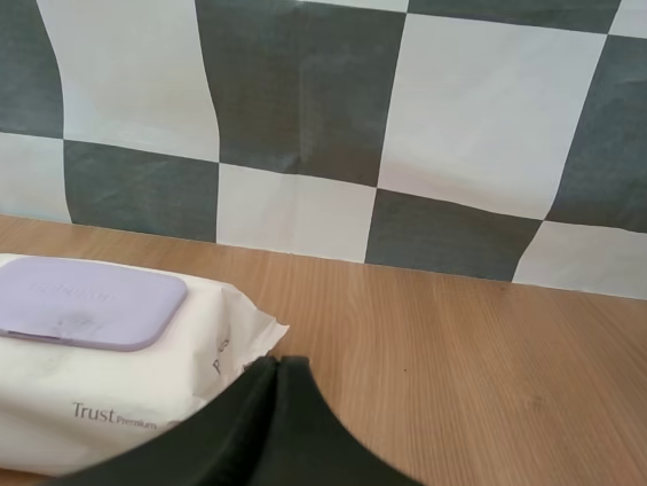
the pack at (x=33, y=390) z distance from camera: 20.4cm.
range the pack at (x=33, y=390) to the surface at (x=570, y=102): 41.2cm.
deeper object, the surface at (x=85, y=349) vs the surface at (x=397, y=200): The surface at (x=397, y=200).
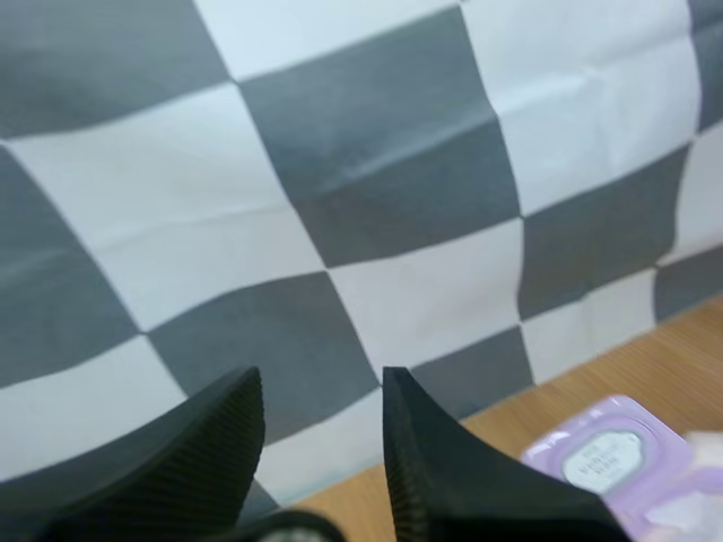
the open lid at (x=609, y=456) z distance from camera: 32.4cm.
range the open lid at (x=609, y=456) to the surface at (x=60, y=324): 42.1cm.
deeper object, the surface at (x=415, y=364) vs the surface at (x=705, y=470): The surface at (x=415, y=364).
